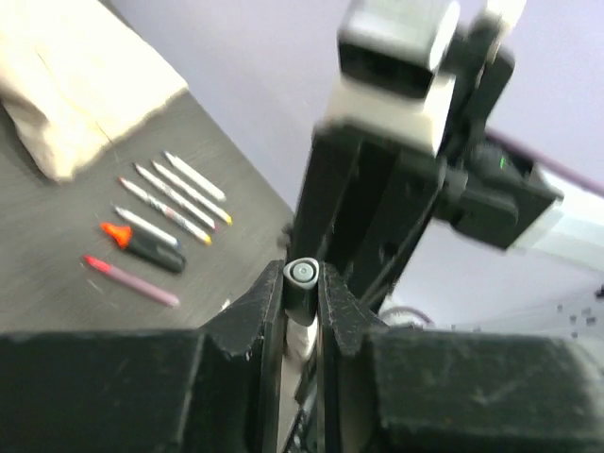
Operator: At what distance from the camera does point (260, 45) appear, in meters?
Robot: 0.635
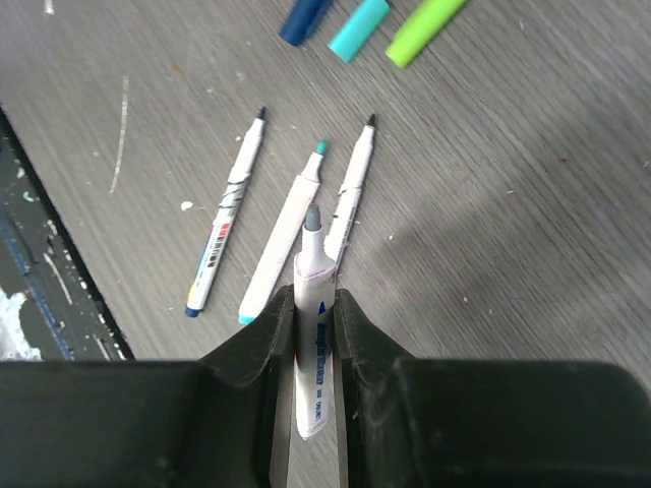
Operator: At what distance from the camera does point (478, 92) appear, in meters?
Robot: 0.169
